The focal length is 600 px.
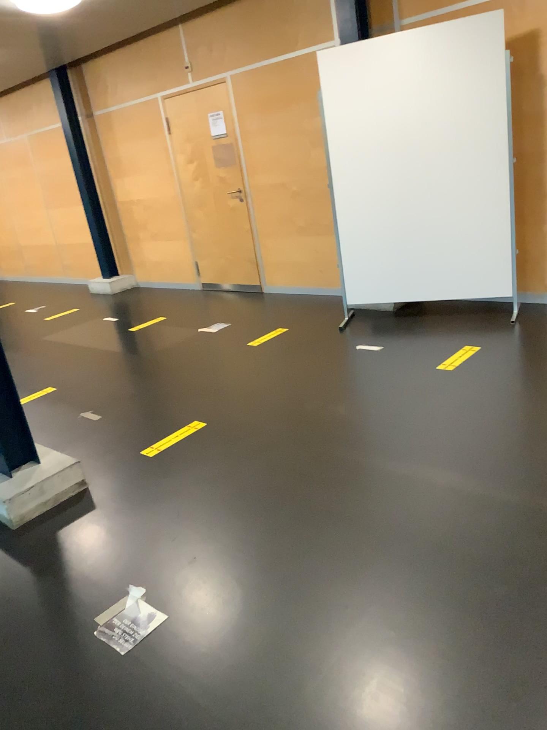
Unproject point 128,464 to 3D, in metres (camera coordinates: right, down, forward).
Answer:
(-0.74, 0.55, 3.09)

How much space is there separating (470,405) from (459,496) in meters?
0.85

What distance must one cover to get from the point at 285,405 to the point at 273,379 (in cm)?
44

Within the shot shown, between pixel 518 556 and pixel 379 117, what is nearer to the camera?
pixel 518 556

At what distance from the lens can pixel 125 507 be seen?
269 cm

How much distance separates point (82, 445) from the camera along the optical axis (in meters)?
3.39

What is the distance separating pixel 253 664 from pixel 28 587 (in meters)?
1.00

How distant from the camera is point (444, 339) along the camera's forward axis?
13.4ft

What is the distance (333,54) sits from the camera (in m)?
4.10

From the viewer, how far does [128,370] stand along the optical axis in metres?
4.50

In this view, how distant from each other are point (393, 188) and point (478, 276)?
0.87m

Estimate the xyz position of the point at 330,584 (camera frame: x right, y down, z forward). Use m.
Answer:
(0.19, 0.76, 2.01)

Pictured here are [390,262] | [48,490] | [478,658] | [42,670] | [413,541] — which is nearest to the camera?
[478,658]

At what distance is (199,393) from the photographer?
385 cm

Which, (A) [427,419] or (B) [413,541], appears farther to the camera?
(A) [427,419]

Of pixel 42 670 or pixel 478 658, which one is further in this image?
pixel 42 670

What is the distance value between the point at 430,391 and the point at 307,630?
1.80 metres

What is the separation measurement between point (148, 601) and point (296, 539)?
576 millimetres

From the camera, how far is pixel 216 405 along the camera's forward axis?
3.63 m

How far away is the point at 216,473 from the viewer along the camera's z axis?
286cm

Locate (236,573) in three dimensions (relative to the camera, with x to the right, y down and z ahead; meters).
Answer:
(-0.13, 0.77, 2.15)

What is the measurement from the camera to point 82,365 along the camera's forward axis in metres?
4.76

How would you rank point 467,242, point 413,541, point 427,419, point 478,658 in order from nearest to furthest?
1. point 478,658
2. point 413,541
3. point 427,419
4. point 467,242
